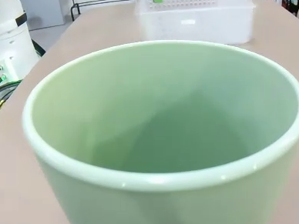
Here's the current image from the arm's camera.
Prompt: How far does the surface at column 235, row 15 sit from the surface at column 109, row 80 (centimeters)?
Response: 40.9

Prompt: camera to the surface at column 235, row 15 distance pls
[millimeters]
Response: 452

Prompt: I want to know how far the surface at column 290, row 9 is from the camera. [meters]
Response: 2.354

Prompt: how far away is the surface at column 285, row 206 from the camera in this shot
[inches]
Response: 8.4

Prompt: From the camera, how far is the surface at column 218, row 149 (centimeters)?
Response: 12.0

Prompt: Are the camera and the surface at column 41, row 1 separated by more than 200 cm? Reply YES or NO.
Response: YES.

